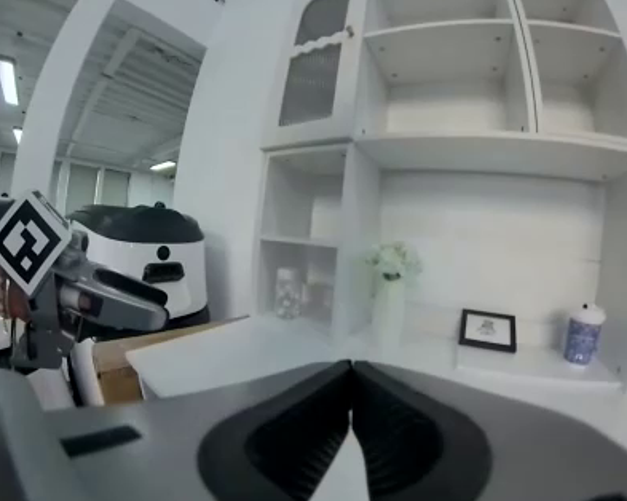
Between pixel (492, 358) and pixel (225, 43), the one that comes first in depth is pixel (492, 358).
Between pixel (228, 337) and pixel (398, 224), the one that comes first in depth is pixel (228, 337).
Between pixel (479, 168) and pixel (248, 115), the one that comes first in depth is pixel (479, 168).
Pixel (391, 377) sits 9.0 cm from the camera.
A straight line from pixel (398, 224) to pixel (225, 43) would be 173.9 cm long.
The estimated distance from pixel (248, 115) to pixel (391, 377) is 133.1 cm.
